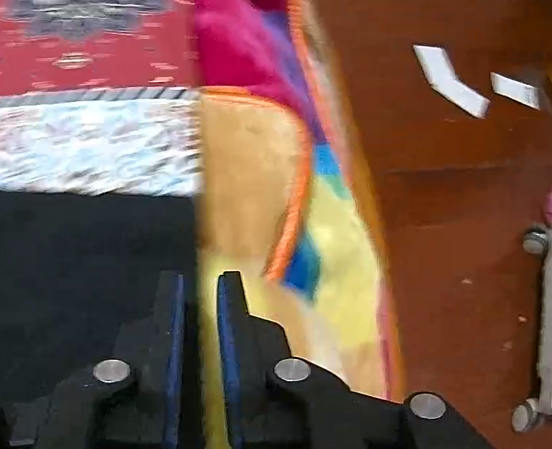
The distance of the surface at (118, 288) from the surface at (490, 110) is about 101.5 cm.
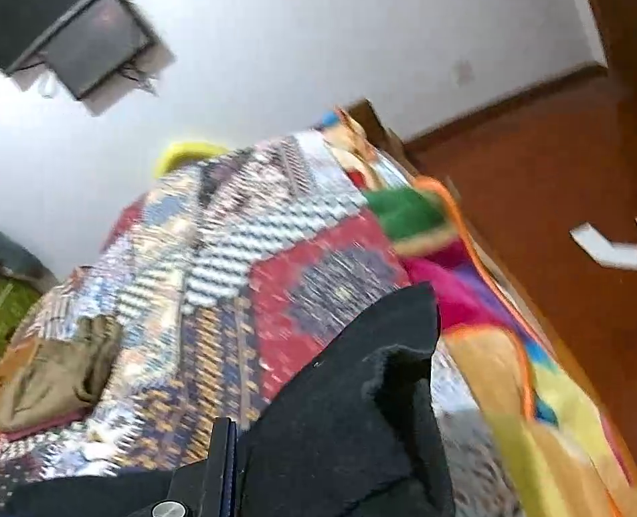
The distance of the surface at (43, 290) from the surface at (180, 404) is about 188.9 cm.
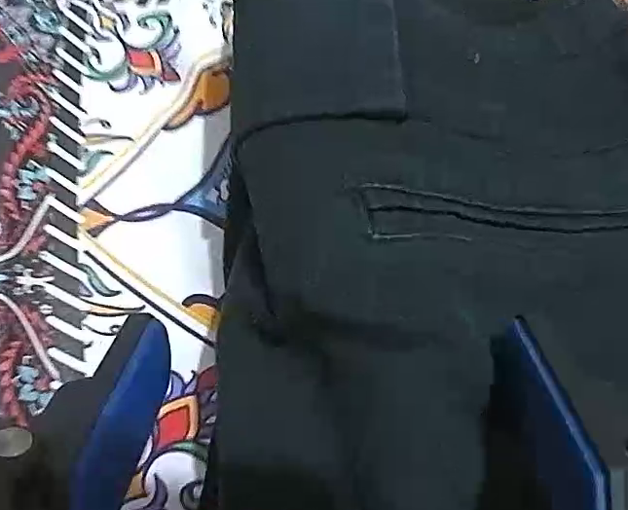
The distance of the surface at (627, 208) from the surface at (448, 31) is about 7.8 cm.
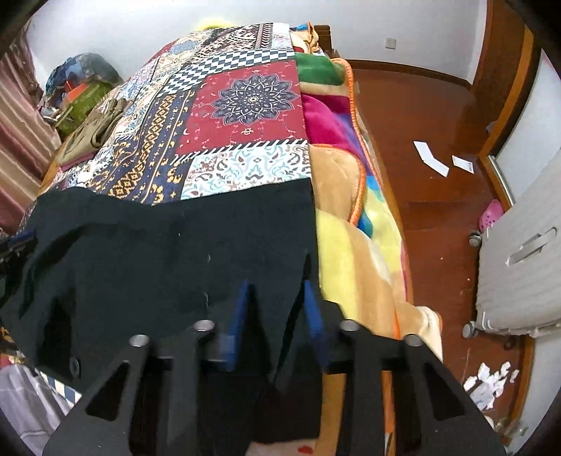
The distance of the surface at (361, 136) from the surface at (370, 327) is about 34.8 cm.
